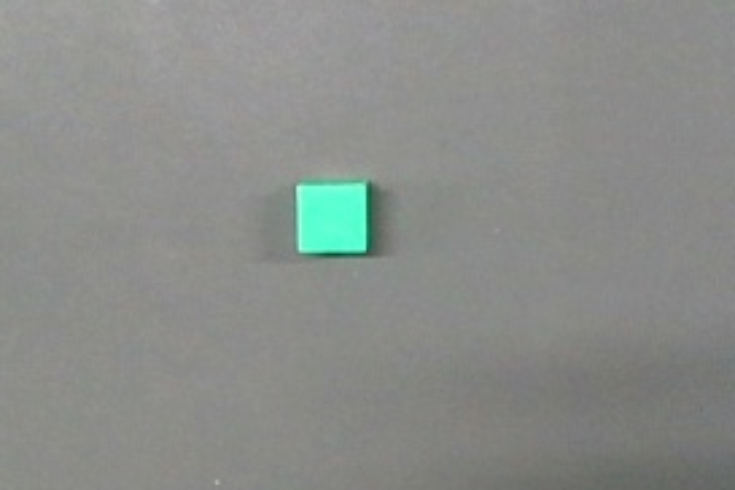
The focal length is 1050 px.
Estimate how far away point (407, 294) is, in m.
0.575
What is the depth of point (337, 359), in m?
0.581
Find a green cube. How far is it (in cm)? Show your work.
Position in the image: (329, 203)
Endpoints: (332, 181), (332, 254)
Size in pixels = 254 − 181 = 73 px
True size ≈ 3.8 cm
Depth = focal length × true size ÷ size in pixels = 1050 × 3.8 ÷ 73 = 54.7 cm
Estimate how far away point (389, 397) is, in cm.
58.4
